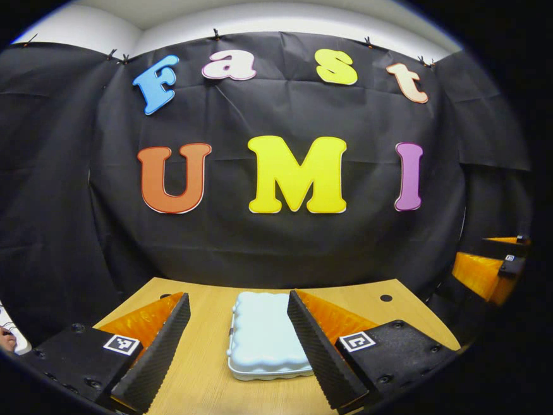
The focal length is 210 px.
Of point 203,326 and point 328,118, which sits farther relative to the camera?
point 328,118

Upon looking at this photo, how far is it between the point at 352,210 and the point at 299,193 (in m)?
0.202

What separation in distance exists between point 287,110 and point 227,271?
2.247 feet

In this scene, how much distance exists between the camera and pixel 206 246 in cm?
66.0

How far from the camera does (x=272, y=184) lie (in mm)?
642

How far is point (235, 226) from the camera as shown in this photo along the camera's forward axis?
25.80 inches

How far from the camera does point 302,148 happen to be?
63.4cm

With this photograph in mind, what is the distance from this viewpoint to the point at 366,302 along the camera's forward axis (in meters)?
0.590

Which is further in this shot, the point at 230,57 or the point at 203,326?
the point at 230,57

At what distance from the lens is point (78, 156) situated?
48.6cm

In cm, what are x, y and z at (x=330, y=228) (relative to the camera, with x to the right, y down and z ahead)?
(18.5, 7.8, 66.5)

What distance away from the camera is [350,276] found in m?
0.707

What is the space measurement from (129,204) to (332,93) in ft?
3.017

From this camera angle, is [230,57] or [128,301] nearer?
[128,301]

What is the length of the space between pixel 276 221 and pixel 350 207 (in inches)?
10.30

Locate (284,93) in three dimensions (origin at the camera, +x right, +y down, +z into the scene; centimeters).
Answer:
(4.6, -46.3, 61.5)

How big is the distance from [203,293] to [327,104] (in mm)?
887

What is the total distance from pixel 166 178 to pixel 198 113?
297mm

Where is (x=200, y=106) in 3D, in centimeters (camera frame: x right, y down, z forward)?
(-26.3, -42.7, 61.3)

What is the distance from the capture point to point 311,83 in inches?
24.20

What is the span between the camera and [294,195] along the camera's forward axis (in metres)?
0.646
